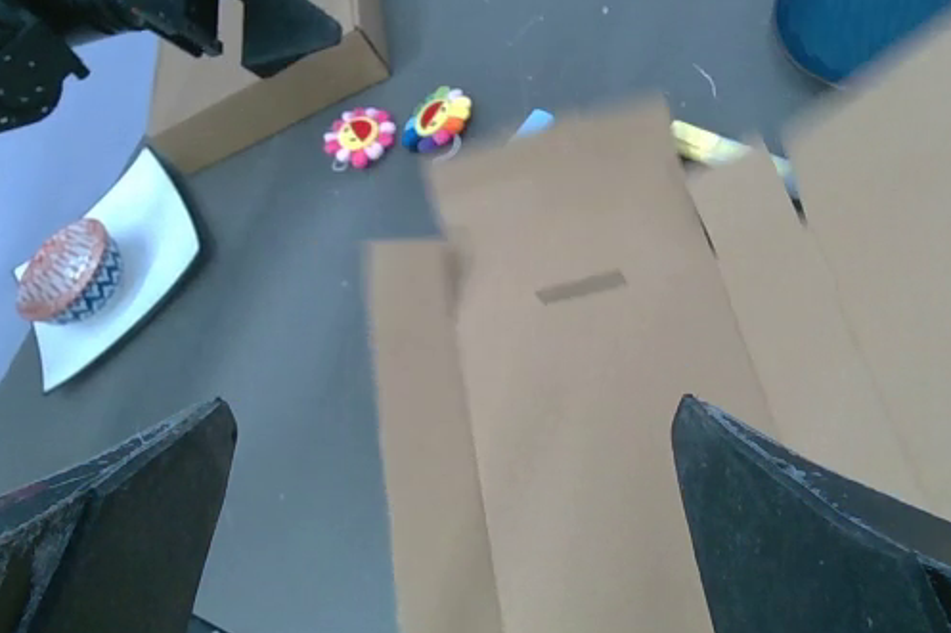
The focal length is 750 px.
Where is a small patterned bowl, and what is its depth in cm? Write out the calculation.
Position in the image: (73, 276)
Edges: (29, 319), (111, 237)
Span in the image = √((111 - 29)² + (319 - 237)²) = 116 px
True span ≈ 11.1 cm
Depth = focal length × true span / span in the image = 750 × 11.1 / 116 = 71.8 cm
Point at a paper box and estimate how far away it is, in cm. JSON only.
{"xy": [213, 109], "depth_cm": 75.5}
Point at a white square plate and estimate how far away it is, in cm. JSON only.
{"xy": [146, 215], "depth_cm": 79.3}
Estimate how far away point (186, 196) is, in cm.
80.5
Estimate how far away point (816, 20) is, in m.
0.54
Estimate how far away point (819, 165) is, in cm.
49.0
